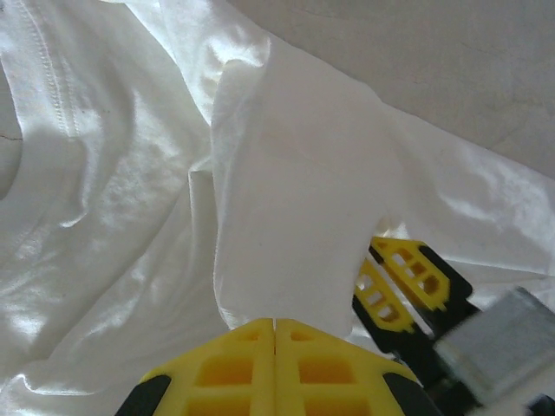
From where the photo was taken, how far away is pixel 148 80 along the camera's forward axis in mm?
207

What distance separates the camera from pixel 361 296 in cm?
20.4

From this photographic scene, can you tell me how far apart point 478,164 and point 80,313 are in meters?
0.368

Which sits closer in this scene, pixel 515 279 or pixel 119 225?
pixel 119 225

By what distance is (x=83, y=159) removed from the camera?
0.652 ft

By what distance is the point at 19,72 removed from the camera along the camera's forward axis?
7.10 inches

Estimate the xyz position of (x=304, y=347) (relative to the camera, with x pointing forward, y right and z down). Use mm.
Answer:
(73, 7, 30)

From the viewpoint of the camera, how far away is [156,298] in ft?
0.749

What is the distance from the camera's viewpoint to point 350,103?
0.878 feet

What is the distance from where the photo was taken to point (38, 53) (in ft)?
0.599

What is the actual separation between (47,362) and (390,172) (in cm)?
28.6

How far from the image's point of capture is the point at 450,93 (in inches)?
12.22

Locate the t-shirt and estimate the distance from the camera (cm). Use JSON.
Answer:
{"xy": [287, 173], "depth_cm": 23.8}

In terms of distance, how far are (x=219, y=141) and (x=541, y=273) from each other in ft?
1.440

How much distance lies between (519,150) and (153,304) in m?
0.393

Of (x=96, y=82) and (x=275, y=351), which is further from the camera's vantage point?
(x=96, y=82)

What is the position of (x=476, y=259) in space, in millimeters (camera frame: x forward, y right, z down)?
(361, 218, 54)

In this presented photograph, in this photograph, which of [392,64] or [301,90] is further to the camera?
[392,64]
